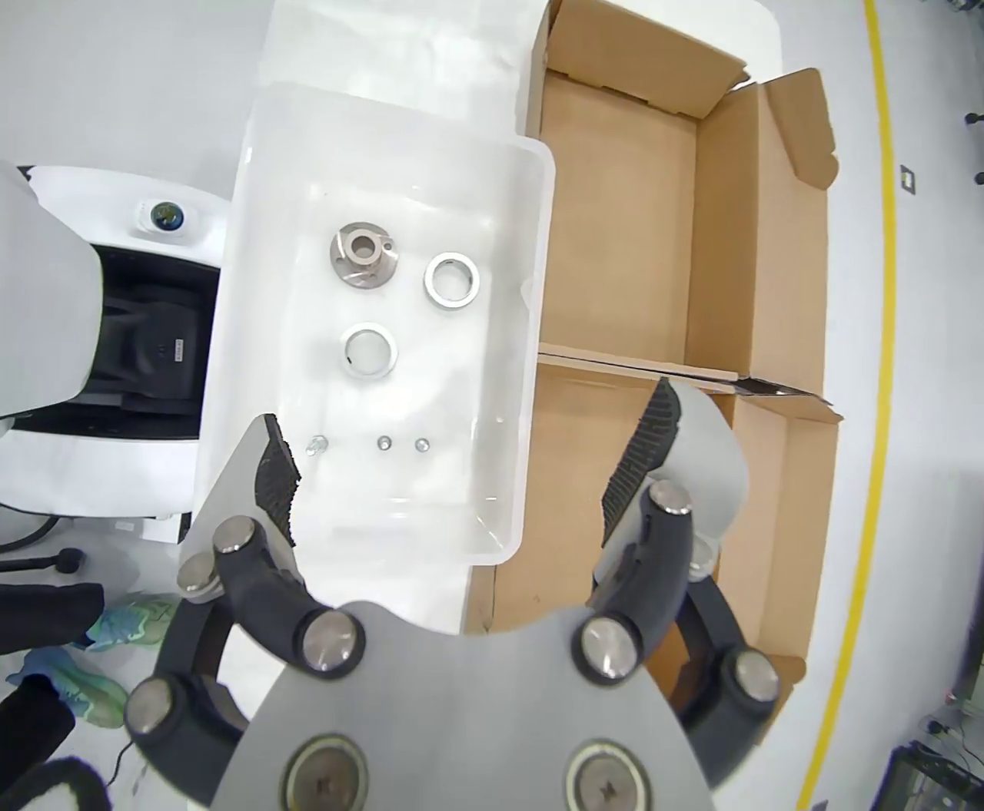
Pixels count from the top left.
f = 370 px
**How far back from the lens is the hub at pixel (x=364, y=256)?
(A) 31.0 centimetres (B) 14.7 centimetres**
(A) 31.0 centimetres

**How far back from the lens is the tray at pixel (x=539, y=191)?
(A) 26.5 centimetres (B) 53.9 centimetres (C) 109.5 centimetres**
(A) 26.5 centimetres

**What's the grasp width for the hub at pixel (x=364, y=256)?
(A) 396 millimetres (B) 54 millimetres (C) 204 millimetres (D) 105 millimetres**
(B) 54 millimetres

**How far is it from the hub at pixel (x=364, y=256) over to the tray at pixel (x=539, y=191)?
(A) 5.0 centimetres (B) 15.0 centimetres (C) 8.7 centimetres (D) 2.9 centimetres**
(B) 15.0 centimetres

